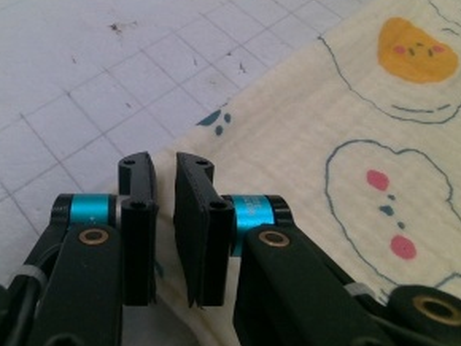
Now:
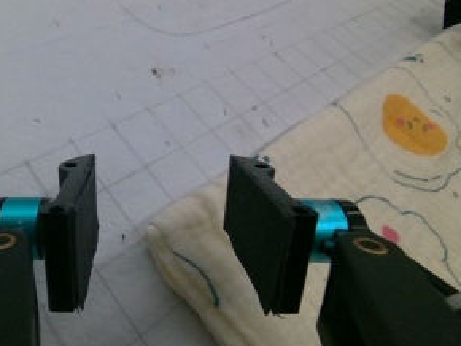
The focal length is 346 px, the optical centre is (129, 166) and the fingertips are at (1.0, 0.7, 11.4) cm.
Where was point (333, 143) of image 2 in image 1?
[306, 90]
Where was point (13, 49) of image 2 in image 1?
out of view
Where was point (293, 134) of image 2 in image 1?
[262, 83]
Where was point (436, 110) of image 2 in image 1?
[449, 28]
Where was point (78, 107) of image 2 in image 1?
[29, 78]
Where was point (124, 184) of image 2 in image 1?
[80, 156]
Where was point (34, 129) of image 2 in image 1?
out of view
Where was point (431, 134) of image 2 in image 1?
[438, 58]
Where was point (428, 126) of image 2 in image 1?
[435, 49]
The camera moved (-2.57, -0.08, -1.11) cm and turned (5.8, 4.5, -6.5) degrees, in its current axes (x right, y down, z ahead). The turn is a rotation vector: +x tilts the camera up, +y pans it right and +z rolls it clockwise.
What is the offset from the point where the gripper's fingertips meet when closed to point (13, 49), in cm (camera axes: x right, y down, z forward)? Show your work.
Same point in image 1: out of view, so can't triangulate
Depth by eye ≈ 16.1 cm
Right of the camera = (x - centre x) * depth / focal length = (13 - 129) * 16.1 / 346 = -5.4 cm
Down from the camera = (y - centre y) * depth / focal length = (49 - 166) * 16.1 / 346 = -5.4 cm
From the fingertips = (right, down, depth) - fingertips = (-5.4, -5.4, 16.1) - (1.0, 0.7, 11.4) = (-6.4, -6.1, 4.7) cm
Between the fingers? no
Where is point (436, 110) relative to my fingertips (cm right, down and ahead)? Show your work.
Same point in image 1: (449, 28)
Lens distortion: small
With the camera's turn undone = (449, 28) rotated by (-5.8, -4.5, 6.5) degrees = (404, 106)
Parallax in x = 404 - 436 = -32 px
Pixels from centre = 404 - 129 = 275 px
Depth = (focal length * move right - pixels from centre * move ahead) / parallax = (346 * (-2.57) - 275 * (-1.11)) / (-32) = (-889.22 - (-305.25)) / (-32) = -583.97 / (-32) = 18.2 cm
Right of the camera ≈ 16.3 cm
Down from the camera ≈ -3.0 cm
From the fingertips = (right, down, depth) - fingertips = (16.3, -3.0, 18.2) - (1.0, 0.7, 11.4) = (15.3, -3.7, 6.8) cm
Between the fingers? no
